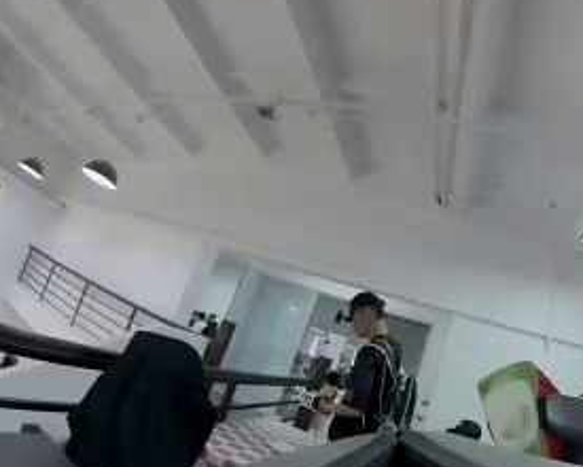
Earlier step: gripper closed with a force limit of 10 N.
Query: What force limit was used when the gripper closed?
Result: The force limit was 10 N.
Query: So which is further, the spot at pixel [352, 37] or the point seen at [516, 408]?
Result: The spot at pixel [352, 37].
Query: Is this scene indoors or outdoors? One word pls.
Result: Indoors
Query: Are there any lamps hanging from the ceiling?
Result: Yes, on the left.
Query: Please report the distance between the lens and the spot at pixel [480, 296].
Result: 10.5 feet.
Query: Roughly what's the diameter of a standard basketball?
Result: A standard basketball is about 24 cm in diameter.
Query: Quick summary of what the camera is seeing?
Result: A tilted indoor view of a white room with a beamed ceiling, dark railings, and a person in a black cap wearing a backpack.
